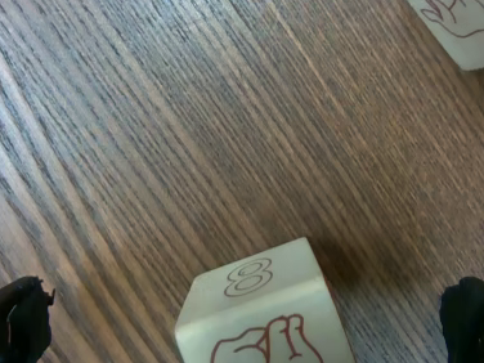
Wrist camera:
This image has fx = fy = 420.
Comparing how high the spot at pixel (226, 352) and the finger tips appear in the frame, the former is lower.
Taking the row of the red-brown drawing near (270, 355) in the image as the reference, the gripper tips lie above it.
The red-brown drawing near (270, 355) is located 0.021 metres from the end effector's fingertips.
